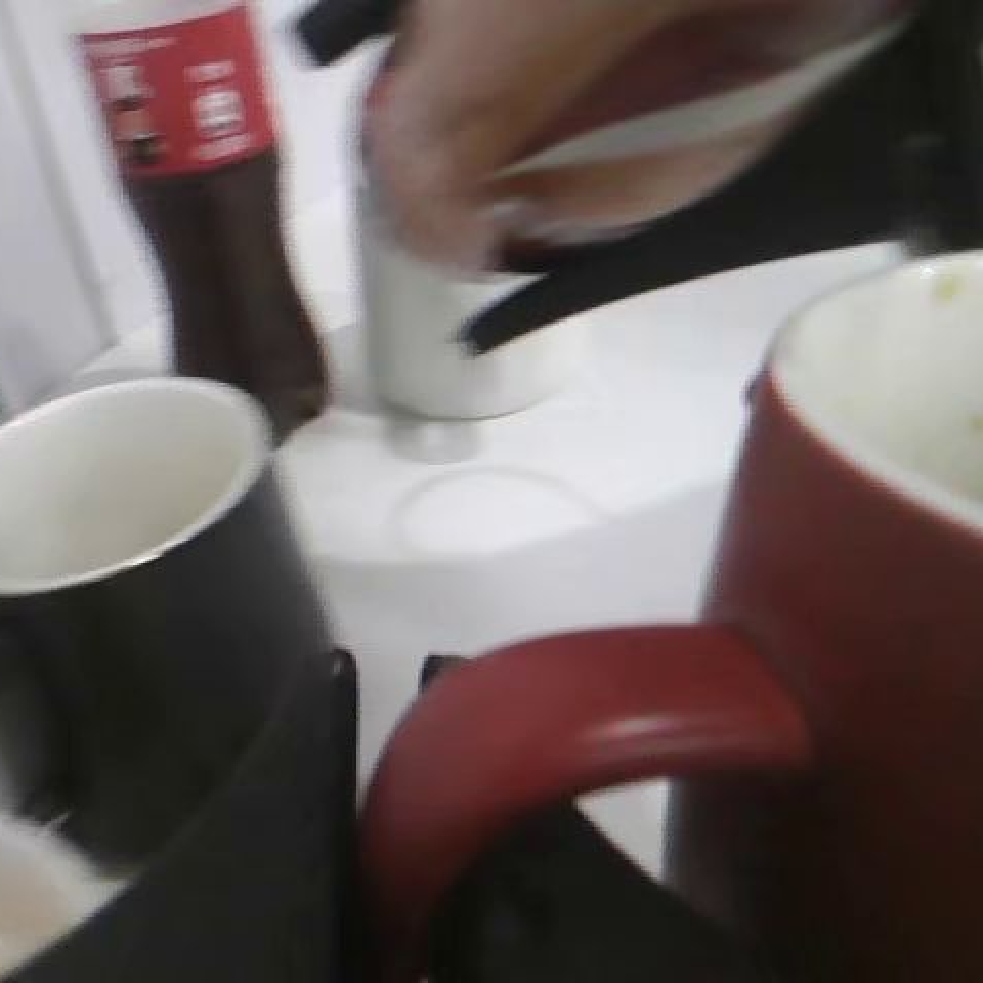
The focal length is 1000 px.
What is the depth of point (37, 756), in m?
0.22
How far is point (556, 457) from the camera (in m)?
0.35
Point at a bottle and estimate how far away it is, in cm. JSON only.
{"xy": [173, 62], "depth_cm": 29.9}
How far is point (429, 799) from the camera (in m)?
0.07
